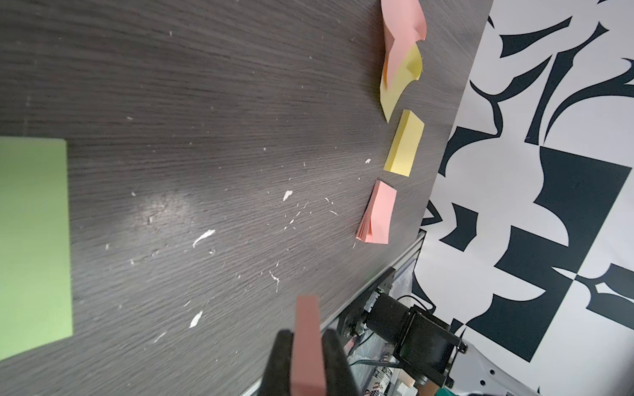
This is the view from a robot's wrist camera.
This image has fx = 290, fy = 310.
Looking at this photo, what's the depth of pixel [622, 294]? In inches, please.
about 22.8 in
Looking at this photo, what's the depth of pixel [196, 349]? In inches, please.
about 8.1 in
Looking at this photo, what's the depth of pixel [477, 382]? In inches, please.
about 15.8 in
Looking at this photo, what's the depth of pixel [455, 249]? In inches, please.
about 29.1 in
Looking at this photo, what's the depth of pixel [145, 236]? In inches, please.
about 5.6 in
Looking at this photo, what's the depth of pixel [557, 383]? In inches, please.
about 26.1 in
